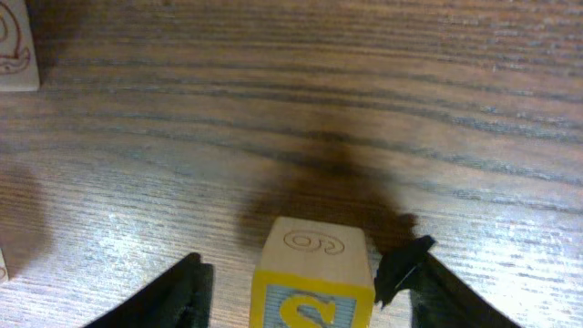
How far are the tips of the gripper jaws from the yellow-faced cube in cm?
2.4 cm
